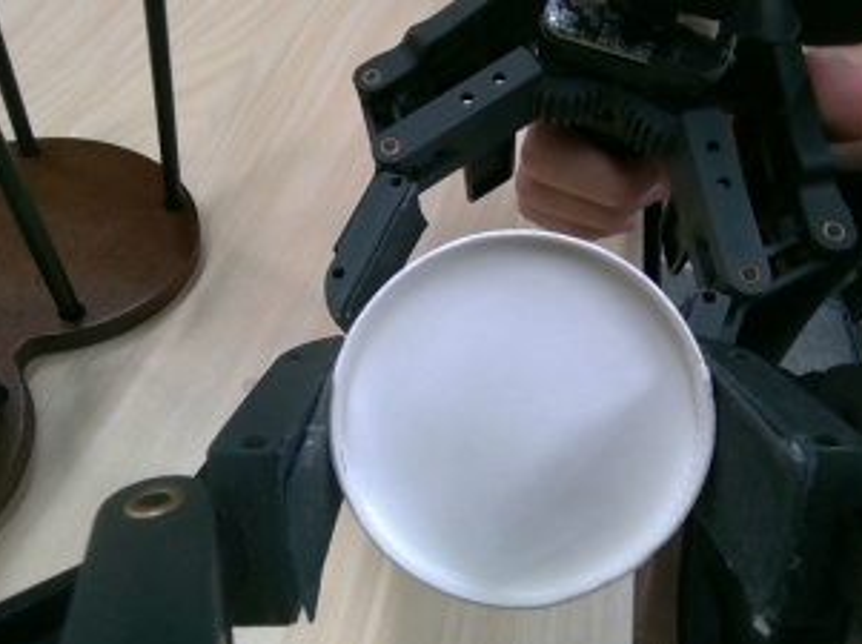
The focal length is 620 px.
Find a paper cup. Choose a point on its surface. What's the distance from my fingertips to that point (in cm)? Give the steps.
Where the fingertips would meet: pixel (509, 379), depth: about 11.2 cm
Paper cup: pixel (522, 399), depth: about 8.6 cm
Ahead = object depth - fingertip depth = 8.6 - 11.2 = -2.6 cm
Right of the fingertips: about -0.1 cm
Down from the fingertips: about 0.1 cm
Straight-line distance = sqrt(ahead^2 + right^2 + down^2) = sqrt((-2.6)^2 + (-0.1)^2 + 0.1^2) = 2.6 cm
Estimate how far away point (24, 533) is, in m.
0.179
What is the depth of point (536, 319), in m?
0.087
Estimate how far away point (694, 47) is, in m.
0.151
